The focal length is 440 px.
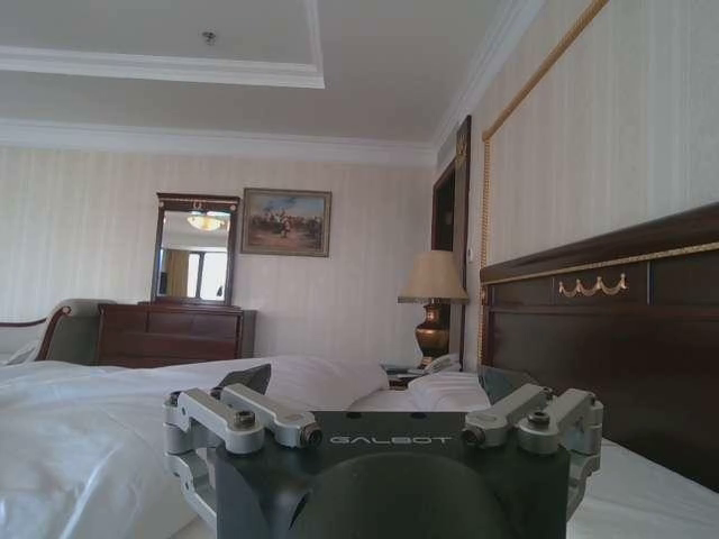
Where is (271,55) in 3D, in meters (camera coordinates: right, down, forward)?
(-0.544, -1.419, 2.864)

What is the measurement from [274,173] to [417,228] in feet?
4.455

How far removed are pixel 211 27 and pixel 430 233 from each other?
7.512 feet

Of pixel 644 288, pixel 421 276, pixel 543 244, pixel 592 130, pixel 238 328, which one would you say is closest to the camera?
pixel 644 288

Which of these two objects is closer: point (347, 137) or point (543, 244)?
point (543, 244)

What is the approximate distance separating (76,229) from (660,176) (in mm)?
4221

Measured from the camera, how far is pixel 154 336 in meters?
3.331

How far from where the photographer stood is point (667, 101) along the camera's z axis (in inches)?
40.84

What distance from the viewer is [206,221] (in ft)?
12.581

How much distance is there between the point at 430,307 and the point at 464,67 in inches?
58.85

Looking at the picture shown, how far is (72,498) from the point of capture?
1.817 ft

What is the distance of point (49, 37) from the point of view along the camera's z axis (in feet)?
9.087

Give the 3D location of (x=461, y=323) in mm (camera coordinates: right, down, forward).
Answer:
(666, 323, 2758)

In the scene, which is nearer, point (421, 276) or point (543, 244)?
point (543, 244)

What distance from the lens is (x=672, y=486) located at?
722mm

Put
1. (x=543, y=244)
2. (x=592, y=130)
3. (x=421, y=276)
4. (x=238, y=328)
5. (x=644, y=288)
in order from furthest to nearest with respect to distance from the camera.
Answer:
1. (x=238, y=328)
2. (x=421, y=276)
3. (x=543, y=244)
4. (x=592, y=130)
5. (x=644, y=288)

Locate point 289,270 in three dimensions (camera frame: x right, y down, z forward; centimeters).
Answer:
(-57.1, -2.1, 385.8)

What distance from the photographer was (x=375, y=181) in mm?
3931

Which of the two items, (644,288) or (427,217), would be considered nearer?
(644,288)

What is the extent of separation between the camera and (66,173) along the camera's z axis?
152.39 inches

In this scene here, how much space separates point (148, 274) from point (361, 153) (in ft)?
7.052

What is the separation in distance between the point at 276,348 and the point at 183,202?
4.930ft

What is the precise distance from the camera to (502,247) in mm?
2098
